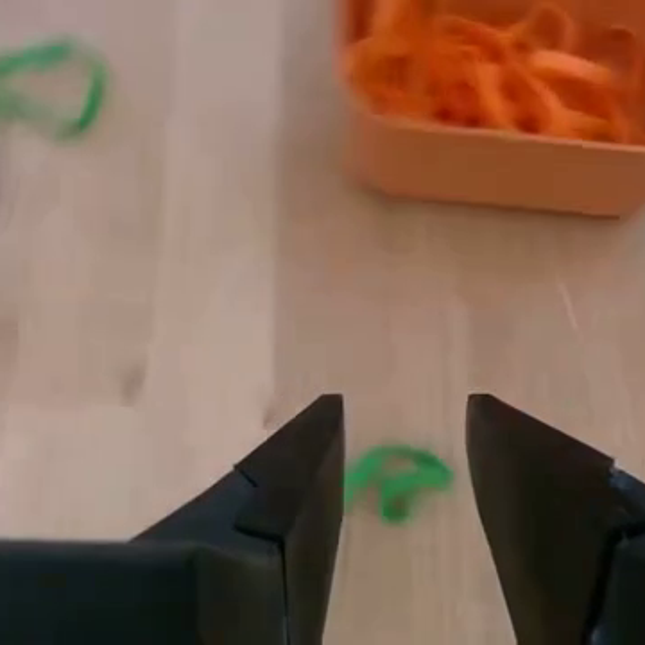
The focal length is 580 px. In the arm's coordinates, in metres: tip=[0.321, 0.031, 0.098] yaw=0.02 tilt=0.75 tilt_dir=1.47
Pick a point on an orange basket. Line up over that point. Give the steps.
Orange basket: pixel (438, 162)
Going straight down, the gripper lands at: (355, 493)
Error right in the image ≈ 0.024 m
Error up in the image ≈ 0.109 m
Image right, in the arm's axes = (cos(yaw), sin(yaw)) = (cos(0.02), sin(0.02)) = (1.000, 0.020)
Image up, in the arm's axes = (-sin(yaw), cos(yaw)) = (-0.020, 1.000)
Move = error right × image right + error up × image up = 0.024 × (1.000, 0.020) + 0.109 × (-0.020, 1.000) = (0.022, 0.109) m
Target = tip + move = (0.321, 0.031) + (0.022, 0.109) = (0.343, 0.140) m
Length of the move = √(0.022² + 0.109²) = 0.111 m
Lined up before moving (within 0.02 m)? 0.111 ≥ 0.02, so no
